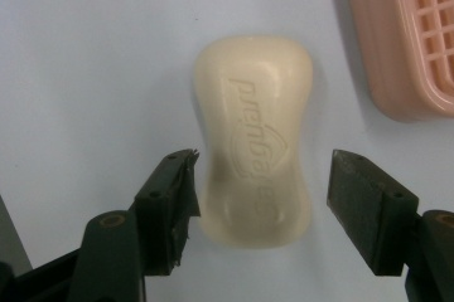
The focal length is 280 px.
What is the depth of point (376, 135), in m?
0.14
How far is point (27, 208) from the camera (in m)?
0.15
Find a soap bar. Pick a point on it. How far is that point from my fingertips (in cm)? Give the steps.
Where the fingertips would meet: at (258, 166), depth ~ 11.2 cm
Soap bar: at (255, 135), depth ~ 11.4 cm
Forward = object depth - fingertip depth = 11.4 - 11.2 = 0.2 cm
Right of the fingertips ~ -0.1 cm
Down from the fingertips ~ -1.3 cm
Straight-line distance = sqrt(forward**2 + right**2 + down**2) = sqrt(0.2**2 + (-0.1)**2 + (-1.3)**2) = 1.3 cm
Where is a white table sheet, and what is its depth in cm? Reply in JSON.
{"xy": [77, 76], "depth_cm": 13.7}
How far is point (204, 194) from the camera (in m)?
0.12
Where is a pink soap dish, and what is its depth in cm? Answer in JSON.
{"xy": [435, 57], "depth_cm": 10.4}
